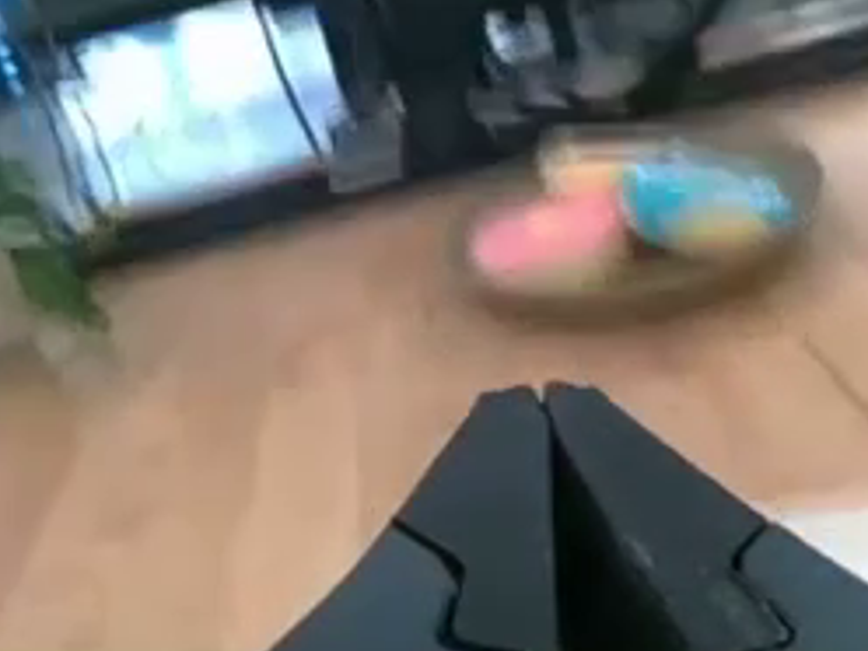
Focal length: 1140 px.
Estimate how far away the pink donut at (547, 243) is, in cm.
58.1
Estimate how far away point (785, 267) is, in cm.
53.0
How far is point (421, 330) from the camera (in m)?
0.576
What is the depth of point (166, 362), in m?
0.626
